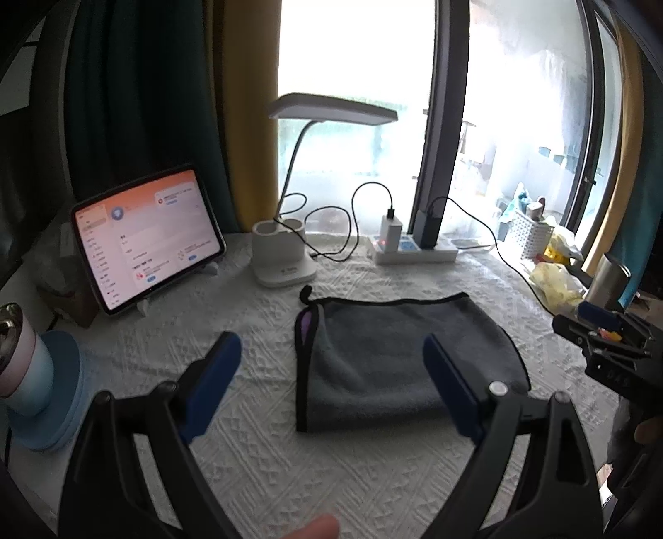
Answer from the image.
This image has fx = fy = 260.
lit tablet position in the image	(x=145, y=236)
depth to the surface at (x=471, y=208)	685 millimetres.
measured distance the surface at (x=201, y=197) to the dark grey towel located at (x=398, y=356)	399 millimetres.
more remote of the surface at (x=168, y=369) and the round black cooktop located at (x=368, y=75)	Can't see any round black cooktop.
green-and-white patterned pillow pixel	No green-and-white patterned pillow visible.
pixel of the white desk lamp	(x=286, y=257)
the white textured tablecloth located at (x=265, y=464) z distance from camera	177 millimetres.
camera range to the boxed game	Not in this picture.
